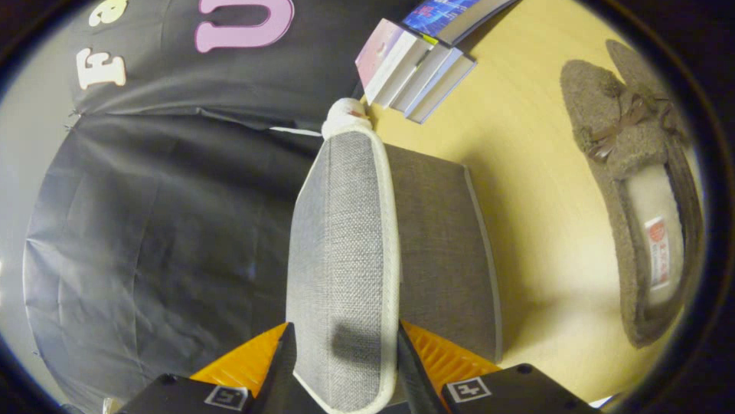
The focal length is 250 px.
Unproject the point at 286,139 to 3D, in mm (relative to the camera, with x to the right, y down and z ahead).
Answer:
(-307, -310, 914)

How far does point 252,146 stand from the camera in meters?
0.819

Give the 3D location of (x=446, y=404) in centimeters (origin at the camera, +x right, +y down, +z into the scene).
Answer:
(3.0, 7.5, 5.6)

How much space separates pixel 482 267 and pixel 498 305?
2.08 inches

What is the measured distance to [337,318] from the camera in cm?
13.4

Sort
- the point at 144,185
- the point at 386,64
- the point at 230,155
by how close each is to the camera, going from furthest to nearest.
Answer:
the point at 230,155 → the point at 144,185 → the point at 386,64

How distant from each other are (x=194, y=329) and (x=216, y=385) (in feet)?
2.104

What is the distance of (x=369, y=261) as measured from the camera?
0.440 feet

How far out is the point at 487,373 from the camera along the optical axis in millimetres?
72

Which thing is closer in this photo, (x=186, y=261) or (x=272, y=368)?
(x=272, y=368)

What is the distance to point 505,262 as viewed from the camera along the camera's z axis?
0.775 feet

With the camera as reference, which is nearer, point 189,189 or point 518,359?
point 518,359

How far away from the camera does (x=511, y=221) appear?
24.1 centimetres

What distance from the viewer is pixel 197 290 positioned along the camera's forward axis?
0.526 m

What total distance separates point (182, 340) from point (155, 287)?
0.186 m

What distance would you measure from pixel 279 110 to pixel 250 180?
337 mm

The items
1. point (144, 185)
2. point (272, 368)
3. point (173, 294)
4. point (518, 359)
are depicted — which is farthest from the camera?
point (144, 185)

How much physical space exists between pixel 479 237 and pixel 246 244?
2.052 ft

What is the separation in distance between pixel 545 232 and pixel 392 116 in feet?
1.376

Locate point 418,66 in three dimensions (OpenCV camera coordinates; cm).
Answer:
(8.1, -24.4, 31.7)

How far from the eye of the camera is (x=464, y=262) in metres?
0.219

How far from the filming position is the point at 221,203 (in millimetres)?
674

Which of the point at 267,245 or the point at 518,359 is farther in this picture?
the point at 267,245
